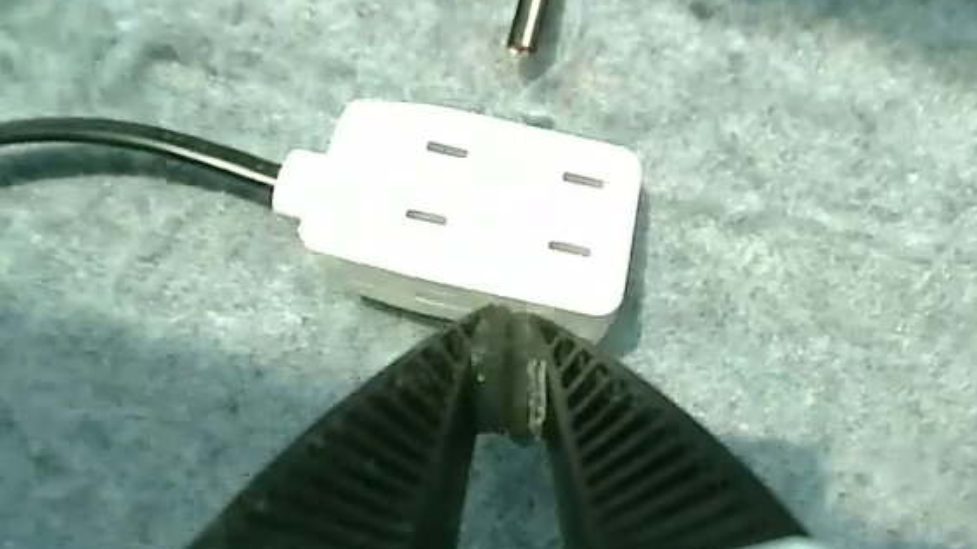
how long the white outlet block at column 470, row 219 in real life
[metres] 0.062 m
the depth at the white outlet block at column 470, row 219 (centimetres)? 12.6 cm
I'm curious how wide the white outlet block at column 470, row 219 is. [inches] 1.4 in
